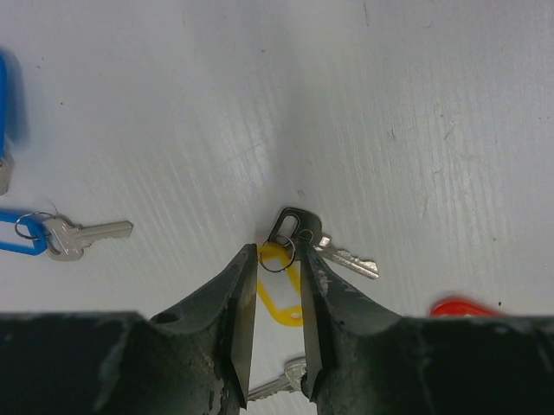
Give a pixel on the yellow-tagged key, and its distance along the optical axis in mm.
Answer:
[277, 295], 165 mm

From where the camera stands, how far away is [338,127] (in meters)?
0.13

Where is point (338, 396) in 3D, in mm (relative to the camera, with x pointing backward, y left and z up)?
(-64, -11, -36)

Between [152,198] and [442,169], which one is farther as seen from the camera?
[152,198]

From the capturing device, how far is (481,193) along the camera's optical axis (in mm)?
133

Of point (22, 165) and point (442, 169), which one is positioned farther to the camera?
point (22, 165)

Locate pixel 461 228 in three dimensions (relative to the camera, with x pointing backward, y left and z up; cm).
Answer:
(-13.9, -7.5, -0.9)

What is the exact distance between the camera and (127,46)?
133 mm

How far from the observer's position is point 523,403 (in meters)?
0.03

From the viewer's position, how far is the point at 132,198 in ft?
0.52

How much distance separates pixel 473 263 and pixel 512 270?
0.64 inches

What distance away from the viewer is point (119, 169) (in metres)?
0.15

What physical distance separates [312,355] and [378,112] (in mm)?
89

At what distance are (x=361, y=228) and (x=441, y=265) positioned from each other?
0.04 meters

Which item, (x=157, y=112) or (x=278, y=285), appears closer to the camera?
(x=157, y=112)

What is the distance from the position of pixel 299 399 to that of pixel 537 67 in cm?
19.1

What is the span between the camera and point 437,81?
0.12m

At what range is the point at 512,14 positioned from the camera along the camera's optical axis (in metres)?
0.11
